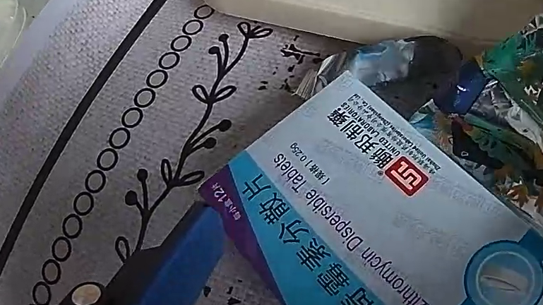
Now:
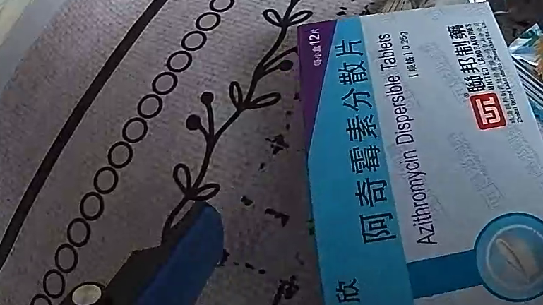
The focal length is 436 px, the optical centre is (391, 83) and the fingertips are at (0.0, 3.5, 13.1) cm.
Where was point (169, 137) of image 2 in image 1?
[111, 211]
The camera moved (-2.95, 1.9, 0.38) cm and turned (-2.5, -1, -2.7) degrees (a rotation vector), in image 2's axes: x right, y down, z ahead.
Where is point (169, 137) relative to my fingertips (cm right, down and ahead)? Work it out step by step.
Match in image 1: (111, 211)
Lens distortion: too large to triangulate
Depth ≈ 13.6 cm
Right of the camera ≈ -7.7 cm
Down from the camera ≈ 1.9 cm
From the fingertips = (right, down, depth) − fingertips = (-7.7, 1.9, 13.6) − (0.0, 3.5, 13.1) = (-7.7, -1.6, 0.5) cm
Is that point where the fingertips would close? no
